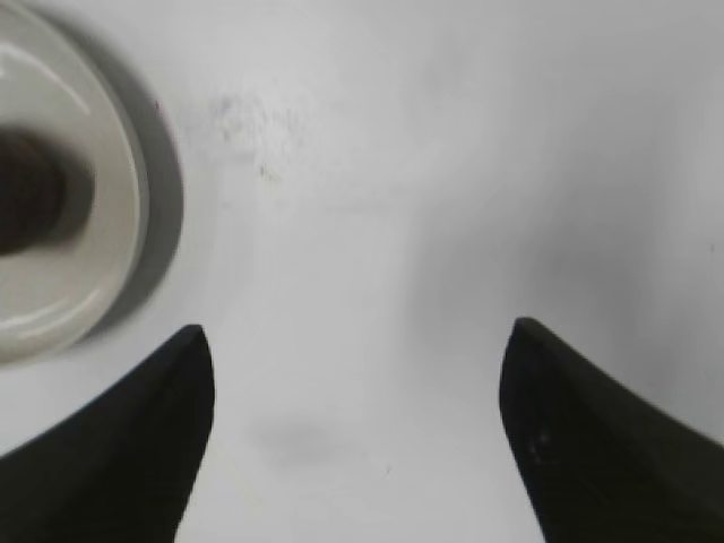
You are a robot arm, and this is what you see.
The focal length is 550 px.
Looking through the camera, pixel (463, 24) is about eleven inches away.
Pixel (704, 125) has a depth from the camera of eleven inches.
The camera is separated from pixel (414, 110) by eleven inches.
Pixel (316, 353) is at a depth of thirteen inches.
